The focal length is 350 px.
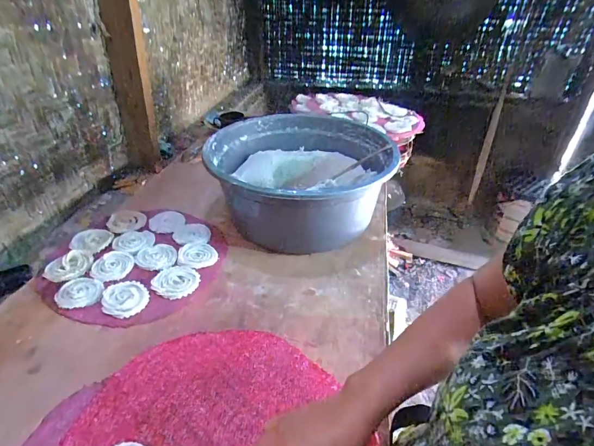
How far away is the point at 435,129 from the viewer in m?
2.108

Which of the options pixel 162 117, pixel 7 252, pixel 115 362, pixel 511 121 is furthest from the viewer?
pixel 511 121

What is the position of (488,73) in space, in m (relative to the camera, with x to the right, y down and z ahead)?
(1.186, -0.926, 2.180)

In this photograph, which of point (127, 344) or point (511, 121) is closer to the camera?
point (127, 344)

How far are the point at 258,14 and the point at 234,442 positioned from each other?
191.8cm

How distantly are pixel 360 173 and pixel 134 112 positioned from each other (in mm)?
774

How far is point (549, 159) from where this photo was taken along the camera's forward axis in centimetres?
231.1

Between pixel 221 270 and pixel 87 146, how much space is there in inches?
24.13

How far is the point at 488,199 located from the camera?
2.300 m

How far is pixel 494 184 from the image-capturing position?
7.442 feet

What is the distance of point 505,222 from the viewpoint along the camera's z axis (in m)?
2.231

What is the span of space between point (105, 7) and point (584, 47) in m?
2.601

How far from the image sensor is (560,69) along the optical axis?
2.210 m

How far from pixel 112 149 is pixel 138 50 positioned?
0.302 metres

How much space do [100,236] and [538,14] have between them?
264.2cm

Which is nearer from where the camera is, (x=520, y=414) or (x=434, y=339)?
(x=520, y=414)

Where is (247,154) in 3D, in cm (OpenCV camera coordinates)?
(-12.2, -16.9, 87.1)

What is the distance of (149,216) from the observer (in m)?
0.817

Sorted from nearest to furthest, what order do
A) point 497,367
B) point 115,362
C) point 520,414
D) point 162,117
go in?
point 520,414 → point 497,367 → point 115,362 → point 162,117

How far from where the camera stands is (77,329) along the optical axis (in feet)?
1.816

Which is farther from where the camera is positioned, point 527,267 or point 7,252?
point 7,252

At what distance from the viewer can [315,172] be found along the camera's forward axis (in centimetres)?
93.8

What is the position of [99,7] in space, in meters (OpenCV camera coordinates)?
(-0.503, -0.547, 0.894)
